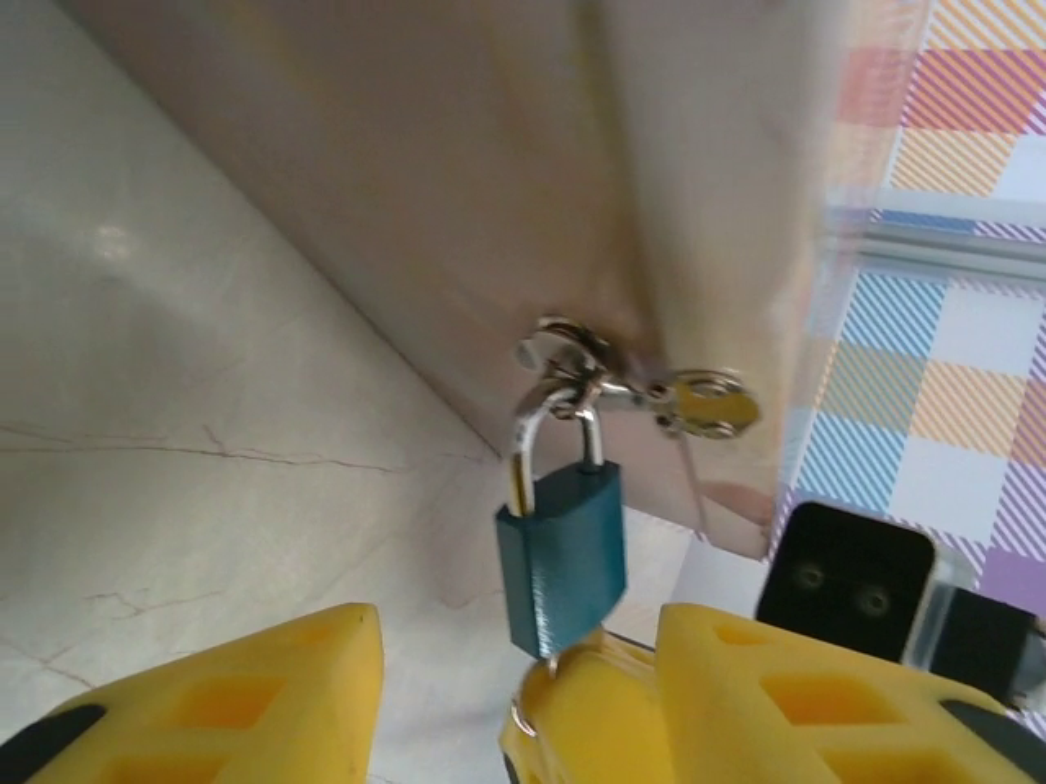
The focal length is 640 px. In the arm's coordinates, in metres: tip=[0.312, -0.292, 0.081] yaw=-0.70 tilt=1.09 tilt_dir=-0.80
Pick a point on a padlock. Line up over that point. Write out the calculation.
Padlock: at (561, 556)
Going straight down, the gripper lands at: (222, 508)
Offset right in the image ≈ 0.011 m
Offset up in the image ≈ 0.007 m (measured in the arm's xy plane; from this camera angle, the point appears below the landing spot)
Image right, in the arm's axes = (cos(yaw), sin(yaw)) = (cos(-0.70), sin(-0.70)) = (0.765, -0.644)
Image up, in the arm's axes = (-sin(yaw), cos(yaw)) = (0.644, 0.765)
Move = offset right × image right + offset up × image up = 0.011 × (0.765, -0.644) + 0.007 × (0.644, 0.765) = (0.013, -0.002) m
New position = tip + move = (0.312, -0.292) + (0.013, -0.002) = (0.325, -0.294) m
Length of the move = √(0.013² + (-0.002)²) = 0.013 m
Lined up to begin with (within 0.02 m)? 0.013 < 0.02, so yes
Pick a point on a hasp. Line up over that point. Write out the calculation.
Hasp: at (564, 351)
Going straight down, the gripper lands at: (222, 508)
Offset right in the image ≈ 0.026 m
Offset up in the image ≈ 0.033 m
Image right, in the arm's axes = (cos(yaw), sin(yaw)) = (cos(-0.70), sin(-0.70)) = (0.765, -0.644)
Image up, in the arm's axes = (-sin(yaw), cos(yaw)) = (0.644, 0.765)
Move = offset right × image right + offset up × image up = 0.026 × (0.765, -0.644) + 0.033 × (0.644, 0.765) = (0.041, 0.009) m
New position = tip + move = (0.312, -0.292) + (0.041, 0.009) = (0.353, -0.283) m
Length of the move = √(0.041² + 0.009²) = 0.042 m
Lined up to begin with (within 0.02 m)? 0.042 ≥ 0.02, so no
